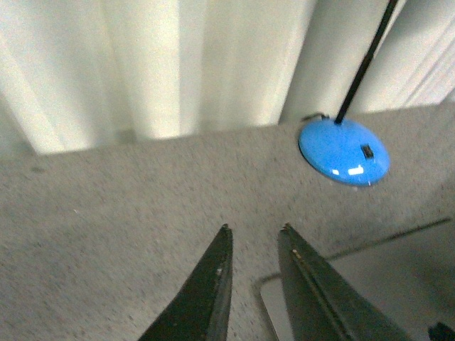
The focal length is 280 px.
**right of the claw: the laptop seen at (384, 285)?**
Yep

**I'd like to know the vertical offset, gripper frame, from my fingers' line to the laptop seen at (384, 285). Reply in plain English.**
Target offset 176 mm down.

**How far forward of the tool tip is the laptop seen at (384, 285), along the tool axis? Reply in plain English.**
About 118 mm.

